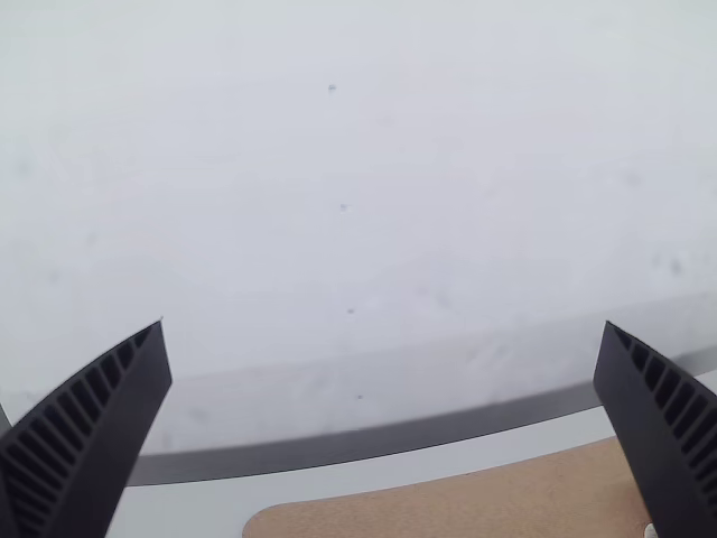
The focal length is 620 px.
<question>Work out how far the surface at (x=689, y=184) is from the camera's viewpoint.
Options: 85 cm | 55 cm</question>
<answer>85 cm</answer>
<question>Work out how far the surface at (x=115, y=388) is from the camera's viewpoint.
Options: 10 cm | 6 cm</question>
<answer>10 cm</answer>
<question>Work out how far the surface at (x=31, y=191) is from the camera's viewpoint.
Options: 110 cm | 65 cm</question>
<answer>65 cm</answer>
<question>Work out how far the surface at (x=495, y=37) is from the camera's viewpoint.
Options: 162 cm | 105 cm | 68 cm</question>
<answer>68 cm</answer>
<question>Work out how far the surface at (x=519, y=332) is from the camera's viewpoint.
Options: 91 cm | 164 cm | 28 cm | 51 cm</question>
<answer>91 cm</answer>
